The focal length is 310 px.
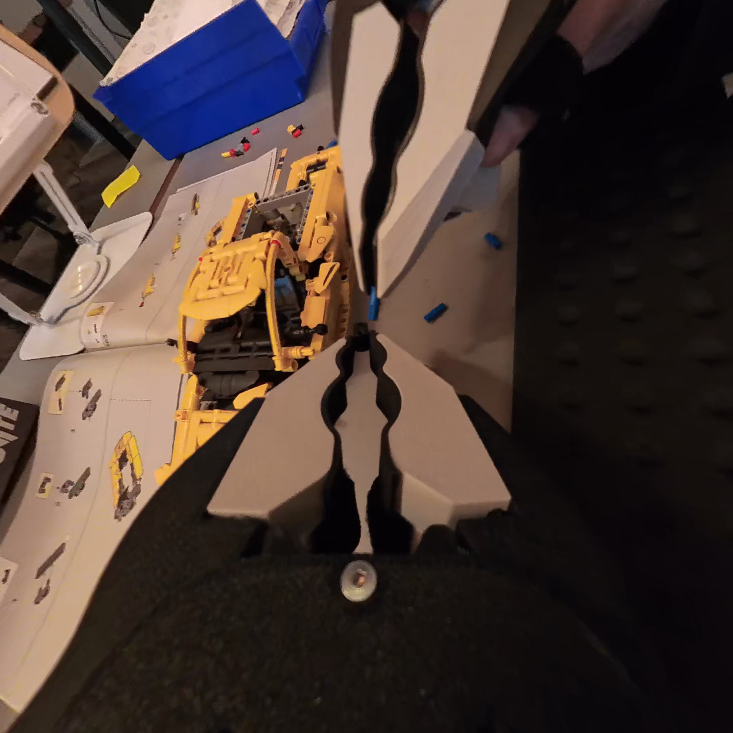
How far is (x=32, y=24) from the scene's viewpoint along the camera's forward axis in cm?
123.0

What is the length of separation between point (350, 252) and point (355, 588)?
22.3cm

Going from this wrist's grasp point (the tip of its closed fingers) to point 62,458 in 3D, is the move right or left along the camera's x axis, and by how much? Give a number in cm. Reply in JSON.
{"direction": "left", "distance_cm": 27.4}

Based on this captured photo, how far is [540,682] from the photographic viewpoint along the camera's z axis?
0.040m

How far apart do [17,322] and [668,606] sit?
2.098 meters

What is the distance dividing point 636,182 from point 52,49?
91.76 inches

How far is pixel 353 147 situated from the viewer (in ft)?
0.407

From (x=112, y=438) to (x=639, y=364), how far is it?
0.358m

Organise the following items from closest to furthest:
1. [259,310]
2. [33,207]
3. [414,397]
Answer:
[414,397], [259,310], [33,207]

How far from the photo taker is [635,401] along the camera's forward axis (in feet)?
0.418

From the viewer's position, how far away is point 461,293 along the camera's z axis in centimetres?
20.5

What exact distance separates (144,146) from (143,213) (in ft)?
0.825

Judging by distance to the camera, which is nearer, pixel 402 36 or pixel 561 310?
pixel 402 36

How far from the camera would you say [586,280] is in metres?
0.156

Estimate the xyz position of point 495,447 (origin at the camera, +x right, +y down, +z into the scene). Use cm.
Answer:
(3.3, 2.1, 7.9)

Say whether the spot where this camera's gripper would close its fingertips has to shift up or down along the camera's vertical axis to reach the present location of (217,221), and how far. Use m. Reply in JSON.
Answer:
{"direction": "up", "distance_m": 0.155}

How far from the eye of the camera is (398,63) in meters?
0.109

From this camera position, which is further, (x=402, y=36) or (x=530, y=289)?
(x=530, y=289)

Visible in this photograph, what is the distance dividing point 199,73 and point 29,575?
549mm

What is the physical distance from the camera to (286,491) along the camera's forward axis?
2.65 inches

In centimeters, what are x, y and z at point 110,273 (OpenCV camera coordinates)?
(-34.1, -12.4, 41.0)

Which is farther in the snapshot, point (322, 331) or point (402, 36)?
point (322, 331)

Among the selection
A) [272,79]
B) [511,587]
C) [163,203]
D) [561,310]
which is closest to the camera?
[511,587]

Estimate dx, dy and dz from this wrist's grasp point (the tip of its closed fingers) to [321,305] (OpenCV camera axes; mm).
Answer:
(-28, -24, 42)

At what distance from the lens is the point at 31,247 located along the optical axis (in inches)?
96.30

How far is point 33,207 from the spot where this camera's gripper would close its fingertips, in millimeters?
2676

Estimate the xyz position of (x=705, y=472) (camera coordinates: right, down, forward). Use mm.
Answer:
(121, 38, 110)
